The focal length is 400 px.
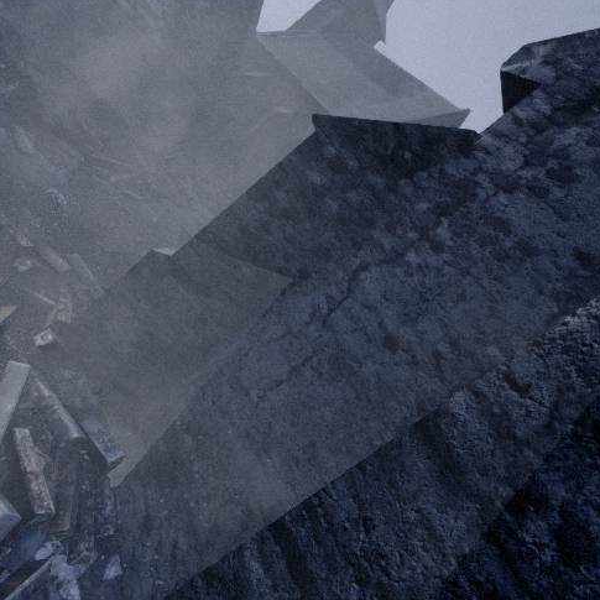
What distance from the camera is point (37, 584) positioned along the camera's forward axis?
12.6 ft

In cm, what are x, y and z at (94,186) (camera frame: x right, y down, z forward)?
(-455, -255, 867)

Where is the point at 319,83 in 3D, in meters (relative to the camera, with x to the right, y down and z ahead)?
(1.19, -12.87, 22.36)

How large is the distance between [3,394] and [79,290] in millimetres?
1970

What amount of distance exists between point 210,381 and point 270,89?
76.7 feet

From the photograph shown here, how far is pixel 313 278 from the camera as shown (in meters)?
4.66

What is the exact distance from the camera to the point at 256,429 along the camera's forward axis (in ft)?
14.5

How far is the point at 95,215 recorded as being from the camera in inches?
337

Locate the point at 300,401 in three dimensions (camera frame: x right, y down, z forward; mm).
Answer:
(6, 1048, 4284)

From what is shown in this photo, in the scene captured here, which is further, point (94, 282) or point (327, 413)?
point (94, 282)

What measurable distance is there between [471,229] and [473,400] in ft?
10.3

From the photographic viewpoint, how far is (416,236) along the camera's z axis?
166 inches

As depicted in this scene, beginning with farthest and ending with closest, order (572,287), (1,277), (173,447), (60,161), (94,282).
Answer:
1. (60,161)
2. (94,282)
3. (1,277)
4. (173,447)
5. (572,287)

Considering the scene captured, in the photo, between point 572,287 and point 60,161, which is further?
point 60,161

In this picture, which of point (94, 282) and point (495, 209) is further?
point (94, 282)

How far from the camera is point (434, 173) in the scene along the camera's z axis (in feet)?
14.2

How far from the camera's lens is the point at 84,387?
5225mm

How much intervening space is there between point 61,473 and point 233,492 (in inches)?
74.7

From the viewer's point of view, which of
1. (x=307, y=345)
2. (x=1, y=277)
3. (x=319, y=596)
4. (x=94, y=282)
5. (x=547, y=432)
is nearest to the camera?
(x=547, y=432)

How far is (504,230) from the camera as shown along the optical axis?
3809 millimetres

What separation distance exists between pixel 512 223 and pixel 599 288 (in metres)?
0.93

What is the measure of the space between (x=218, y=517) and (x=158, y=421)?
140 centimetres

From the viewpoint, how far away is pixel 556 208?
364cm
